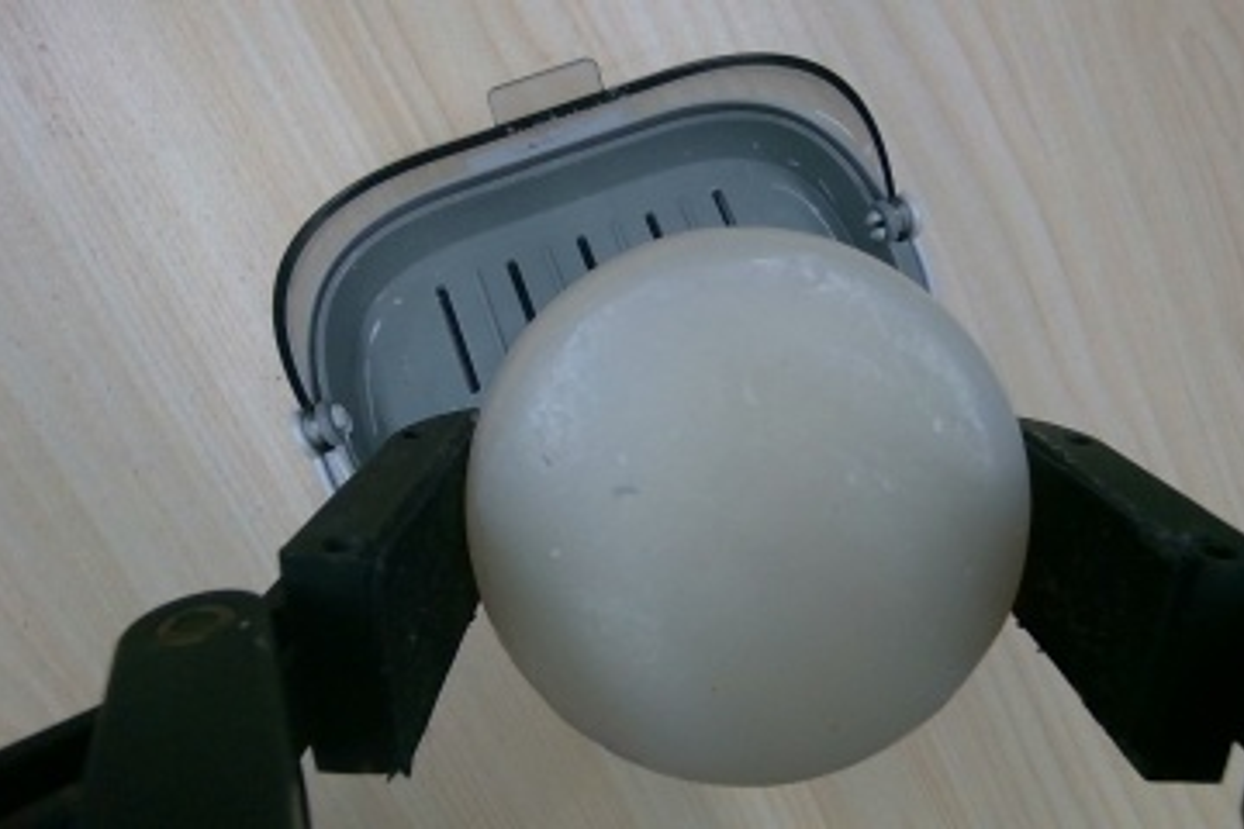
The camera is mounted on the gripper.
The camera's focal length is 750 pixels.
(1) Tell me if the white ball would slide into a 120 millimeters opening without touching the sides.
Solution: yes
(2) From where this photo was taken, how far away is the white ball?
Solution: around 77 millimeters
